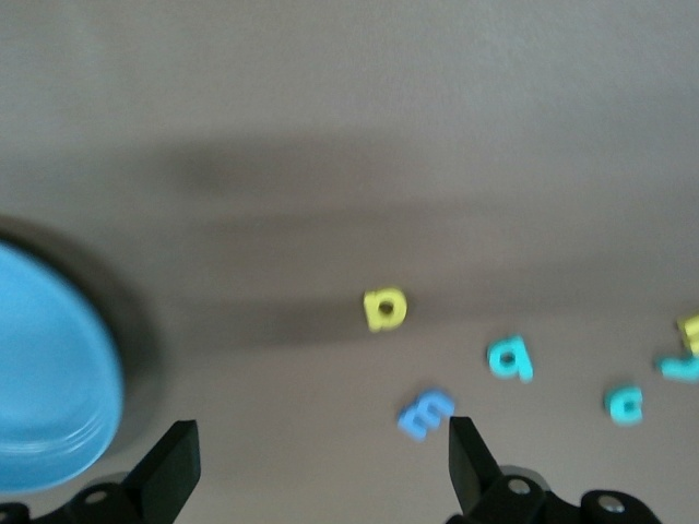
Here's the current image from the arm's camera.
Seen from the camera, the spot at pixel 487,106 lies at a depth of 22.5 cm.
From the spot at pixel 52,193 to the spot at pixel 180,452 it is 19.6 cm.
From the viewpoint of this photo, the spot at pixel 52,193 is 24.8 cm away.
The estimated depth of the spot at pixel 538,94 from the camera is 22.3 cm.
